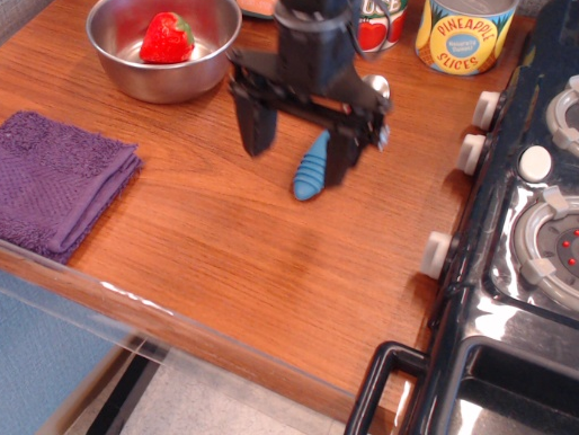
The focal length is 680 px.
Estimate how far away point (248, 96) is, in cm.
40.4
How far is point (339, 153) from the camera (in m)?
0.39
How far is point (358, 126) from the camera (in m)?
0.38
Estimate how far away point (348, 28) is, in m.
0.38
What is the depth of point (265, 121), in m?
0.43
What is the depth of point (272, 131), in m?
0.44
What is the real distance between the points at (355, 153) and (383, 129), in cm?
2.1
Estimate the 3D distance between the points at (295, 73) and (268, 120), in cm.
5.9
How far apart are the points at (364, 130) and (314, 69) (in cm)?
4.5
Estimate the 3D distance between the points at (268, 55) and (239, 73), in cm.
2.2
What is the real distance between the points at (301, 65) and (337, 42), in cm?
2.3
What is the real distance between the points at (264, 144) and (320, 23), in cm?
11.4
